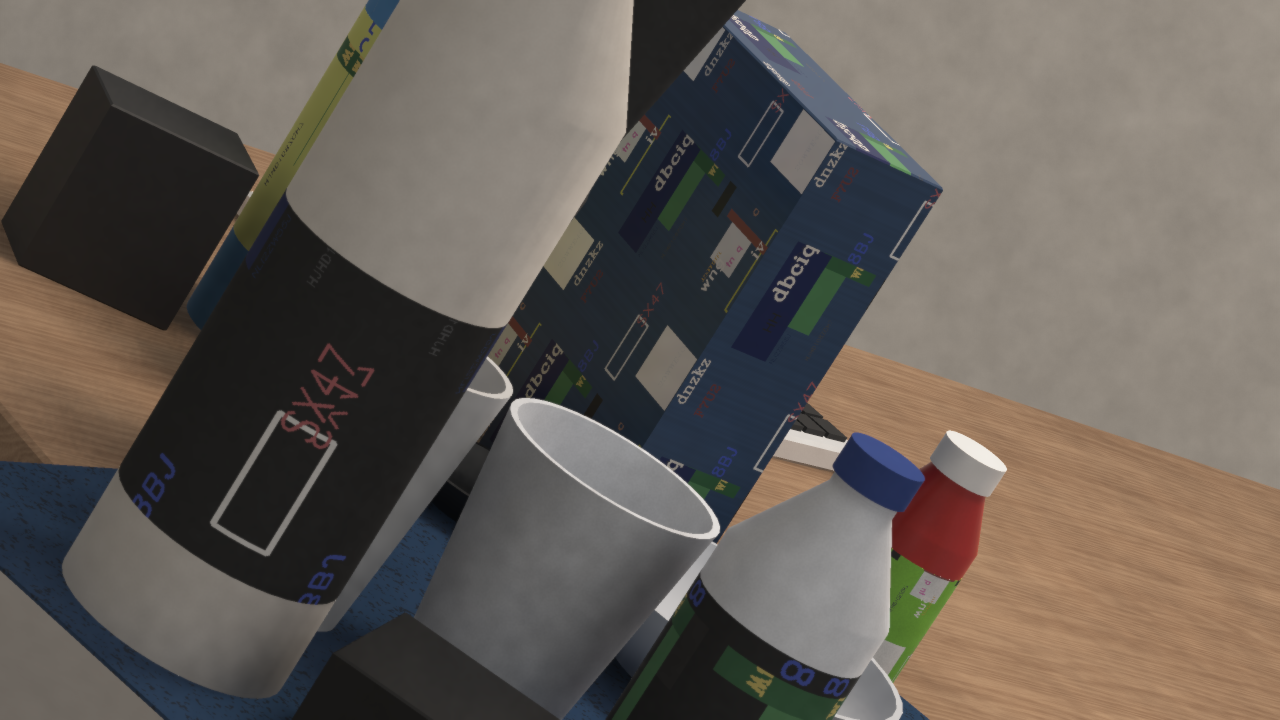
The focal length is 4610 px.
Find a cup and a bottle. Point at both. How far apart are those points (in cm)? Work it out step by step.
Cup: pixel (562, 552), depth ≈ 164.5 cm
Bottle: pixel (784, 603), depth ≈ 159.2 cm
Gap across the image ≈ 7.9 cm
Depth gap = 164.5 - 159.2 = 5.3 cm
Distance = sqrt(gap across the image^2 + depth gap^2) = sqrt(7.9^2 + 5.3^2) = 9.5 cm
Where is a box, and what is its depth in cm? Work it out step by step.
Position in the image: (129, 198)
Opposite edges: (76, 290), (182, 108)
Apparent span = sqrt((182 - 76)^2 + (290 - 108)^2) = 211 px
Real span ≈ 8.7 cm
Distance from the camera = focal length * real span / apparent span = 4610 * 8.7 / 211 = 190.1 cm
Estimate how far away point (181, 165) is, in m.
1.873
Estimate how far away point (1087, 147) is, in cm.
435.2
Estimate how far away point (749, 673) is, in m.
1.598
